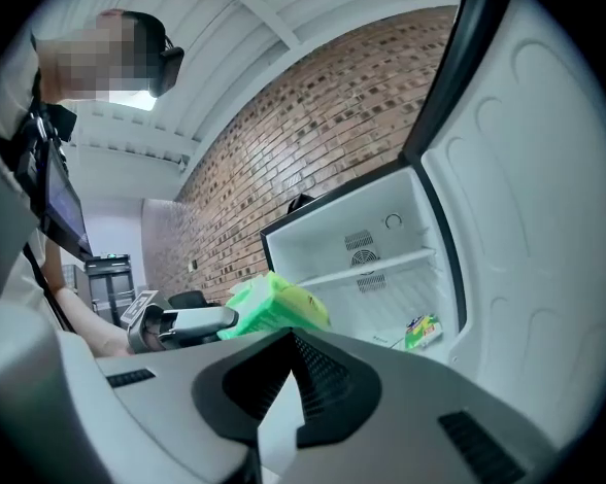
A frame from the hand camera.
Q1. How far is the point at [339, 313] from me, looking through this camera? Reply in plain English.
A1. Its depth is about 50.8 centimetres.

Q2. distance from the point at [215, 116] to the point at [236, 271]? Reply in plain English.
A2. roughly 161.0 centimetres

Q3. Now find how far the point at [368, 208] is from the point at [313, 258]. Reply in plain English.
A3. Around 25.7 centimetres.

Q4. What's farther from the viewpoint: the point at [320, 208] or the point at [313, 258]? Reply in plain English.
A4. Probably the point at [313, 258].

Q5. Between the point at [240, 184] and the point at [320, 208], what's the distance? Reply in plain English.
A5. Just about 85.8 centimetres.

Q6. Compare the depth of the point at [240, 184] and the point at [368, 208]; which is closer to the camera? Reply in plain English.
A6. The nearer one is the point at [368, 208].

